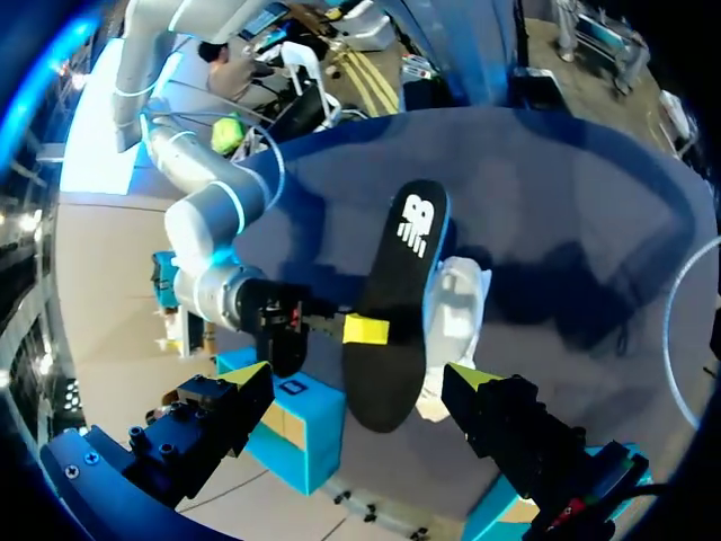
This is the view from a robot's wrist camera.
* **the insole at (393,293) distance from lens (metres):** 0.217
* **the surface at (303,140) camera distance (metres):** 0.584
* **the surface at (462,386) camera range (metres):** 0.085
